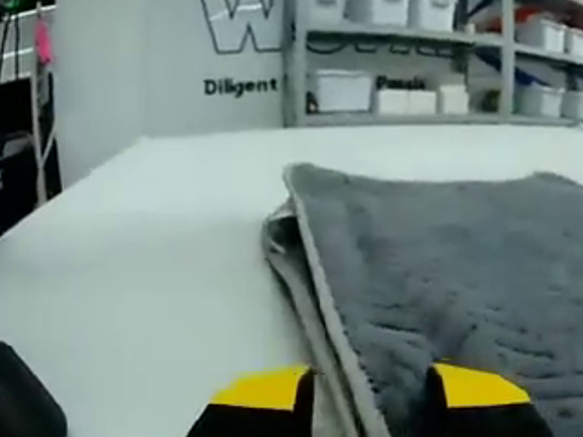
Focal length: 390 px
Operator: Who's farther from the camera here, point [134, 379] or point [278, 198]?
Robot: point [278, 198]
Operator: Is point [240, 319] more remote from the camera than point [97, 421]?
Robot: Yes
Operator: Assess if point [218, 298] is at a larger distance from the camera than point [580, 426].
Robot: Yes
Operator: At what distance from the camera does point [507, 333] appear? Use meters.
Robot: 0.143
